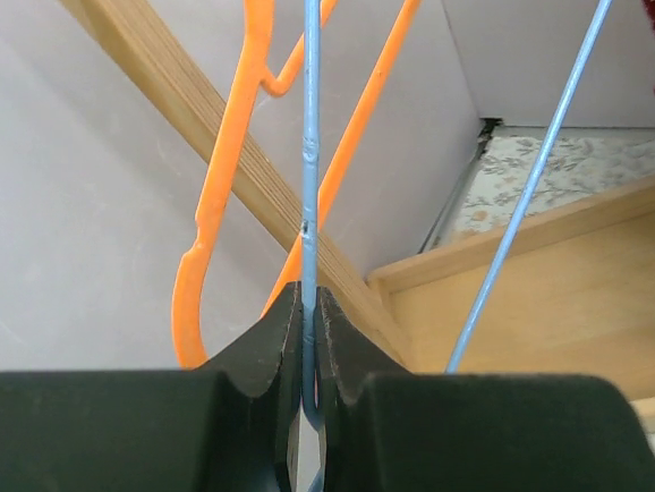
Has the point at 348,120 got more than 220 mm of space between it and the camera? yes
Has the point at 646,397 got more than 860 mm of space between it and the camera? no
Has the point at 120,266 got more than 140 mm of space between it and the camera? yes
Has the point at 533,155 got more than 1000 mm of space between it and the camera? no
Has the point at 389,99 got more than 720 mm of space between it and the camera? no
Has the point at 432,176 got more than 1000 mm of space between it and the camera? no
